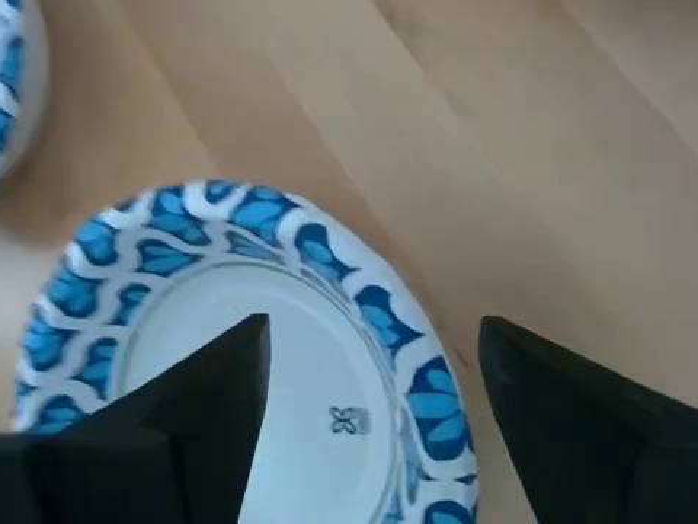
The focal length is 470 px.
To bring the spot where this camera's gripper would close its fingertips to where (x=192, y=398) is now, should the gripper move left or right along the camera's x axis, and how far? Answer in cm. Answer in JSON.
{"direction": "left", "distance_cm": 3.0}

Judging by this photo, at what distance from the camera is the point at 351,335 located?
178 millimetres

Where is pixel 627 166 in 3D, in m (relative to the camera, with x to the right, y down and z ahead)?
(0.087, -0.030, 0.147)

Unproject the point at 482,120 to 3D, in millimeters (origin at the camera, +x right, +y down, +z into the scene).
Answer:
(46, -49, 163)

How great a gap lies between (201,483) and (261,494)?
5.66 inches

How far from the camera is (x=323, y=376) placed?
183 millimetres

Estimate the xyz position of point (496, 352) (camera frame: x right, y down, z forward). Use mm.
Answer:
(31, 19, 98)

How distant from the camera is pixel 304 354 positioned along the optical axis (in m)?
0.185

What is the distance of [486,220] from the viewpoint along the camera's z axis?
0.531 feet

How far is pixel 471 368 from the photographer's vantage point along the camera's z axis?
0.536 ft

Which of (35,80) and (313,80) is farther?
(35,80)

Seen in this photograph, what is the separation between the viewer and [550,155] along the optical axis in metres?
0.155

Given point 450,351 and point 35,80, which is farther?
point 35,80

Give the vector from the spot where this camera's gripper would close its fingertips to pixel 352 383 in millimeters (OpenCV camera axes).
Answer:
(-7, 27, 69)

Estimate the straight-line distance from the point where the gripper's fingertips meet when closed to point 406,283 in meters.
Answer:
0.065

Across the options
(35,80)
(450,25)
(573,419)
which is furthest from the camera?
(35,80)

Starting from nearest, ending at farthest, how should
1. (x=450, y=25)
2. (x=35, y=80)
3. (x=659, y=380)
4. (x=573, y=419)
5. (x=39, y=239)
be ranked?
(x=573, y=419) → (x=659, y=380) → (x=450, y=25) → (x=35, y=80) → (x=39, y=239)

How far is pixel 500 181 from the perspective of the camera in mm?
160

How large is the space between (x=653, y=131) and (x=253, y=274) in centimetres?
14.8

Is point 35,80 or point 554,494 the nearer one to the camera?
point 554,494

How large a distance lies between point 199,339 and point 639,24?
0.196m

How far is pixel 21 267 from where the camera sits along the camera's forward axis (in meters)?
0.244

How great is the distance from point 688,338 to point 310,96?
0.502 ft

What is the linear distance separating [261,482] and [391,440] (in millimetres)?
60

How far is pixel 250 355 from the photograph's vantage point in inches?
3.35

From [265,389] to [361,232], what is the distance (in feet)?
0.299

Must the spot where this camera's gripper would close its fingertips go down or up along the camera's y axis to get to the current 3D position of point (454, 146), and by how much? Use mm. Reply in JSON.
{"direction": "up", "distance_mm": 59}
